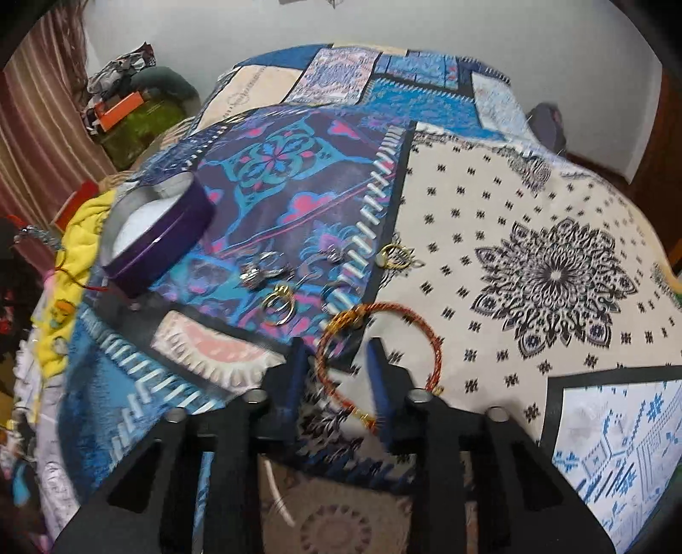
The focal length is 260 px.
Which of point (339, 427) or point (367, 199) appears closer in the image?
point (339, 427)

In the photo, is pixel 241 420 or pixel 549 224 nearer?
pixel 241 420

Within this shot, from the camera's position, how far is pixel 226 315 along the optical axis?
0.455 feet

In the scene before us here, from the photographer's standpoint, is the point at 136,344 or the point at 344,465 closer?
the point at 344,465

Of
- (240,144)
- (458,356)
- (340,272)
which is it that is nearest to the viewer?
(458,356)

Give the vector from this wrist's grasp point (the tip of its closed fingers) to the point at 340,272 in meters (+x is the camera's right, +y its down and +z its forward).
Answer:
(0.004, -0.042, 0.020)

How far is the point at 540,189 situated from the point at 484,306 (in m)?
0.121

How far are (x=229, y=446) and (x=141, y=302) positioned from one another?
138 mm

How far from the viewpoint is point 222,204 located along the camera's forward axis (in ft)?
0.614

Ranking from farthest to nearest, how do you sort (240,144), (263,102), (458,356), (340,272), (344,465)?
(263,102), (240,144), (340,272), (458,356), (344,465)

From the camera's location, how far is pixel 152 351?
0.123 metres

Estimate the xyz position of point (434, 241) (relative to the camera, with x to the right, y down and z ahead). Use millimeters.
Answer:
(63, -25, 154)

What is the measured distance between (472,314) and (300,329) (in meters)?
0.090

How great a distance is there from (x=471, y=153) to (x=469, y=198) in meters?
0.047

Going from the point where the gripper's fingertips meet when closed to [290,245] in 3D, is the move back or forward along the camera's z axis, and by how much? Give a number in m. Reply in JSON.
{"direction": "forward", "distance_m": 0.032}

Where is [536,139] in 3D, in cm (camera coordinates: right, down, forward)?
(37.3, -26.2, 32.0)

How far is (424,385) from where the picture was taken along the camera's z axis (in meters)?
0.108

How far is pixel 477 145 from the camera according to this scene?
0.566 ft

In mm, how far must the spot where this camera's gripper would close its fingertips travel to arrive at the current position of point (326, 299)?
29

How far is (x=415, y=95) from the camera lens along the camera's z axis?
0.408 meters

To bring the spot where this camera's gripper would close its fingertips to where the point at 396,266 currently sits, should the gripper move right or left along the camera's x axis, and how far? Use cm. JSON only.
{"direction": "right", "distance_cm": 3.6}

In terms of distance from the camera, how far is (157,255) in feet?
0.477

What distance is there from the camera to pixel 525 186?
154 millimetres

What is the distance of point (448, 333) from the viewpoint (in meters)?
0.122

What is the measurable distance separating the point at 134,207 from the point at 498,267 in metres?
0.288

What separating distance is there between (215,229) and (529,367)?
0.204 m

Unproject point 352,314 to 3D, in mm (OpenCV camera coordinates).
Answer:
(9, 16, 124)
